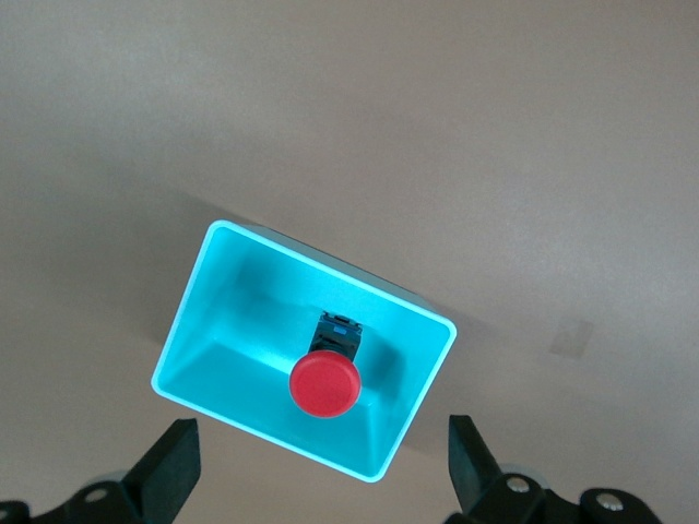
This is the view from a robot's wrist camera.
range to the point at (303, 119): 278 mm
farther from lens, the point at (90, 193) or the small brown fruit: small brown fruit not found
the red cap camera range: 227 mm
